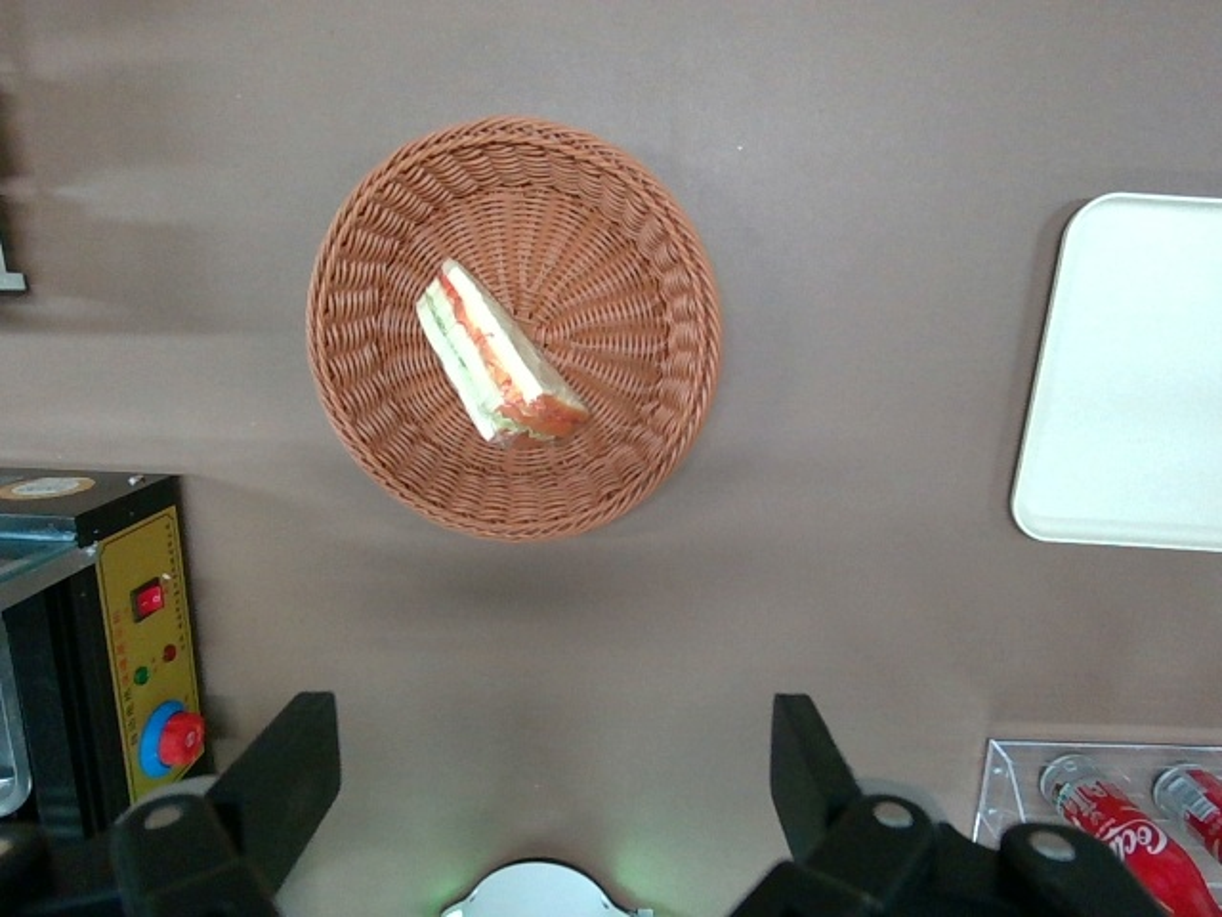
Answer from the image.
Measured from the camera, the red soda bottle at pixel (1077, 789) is 62.6 cm away.
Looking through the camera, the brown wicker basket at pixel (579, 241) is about 54.2 cm away.
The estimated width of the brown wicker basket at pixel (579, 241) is 28.8 cm.
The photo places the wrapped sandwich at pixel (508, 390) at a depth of 46.3 cm.
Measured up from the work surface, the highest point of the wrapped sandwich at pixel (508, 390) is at 12.6 cm.
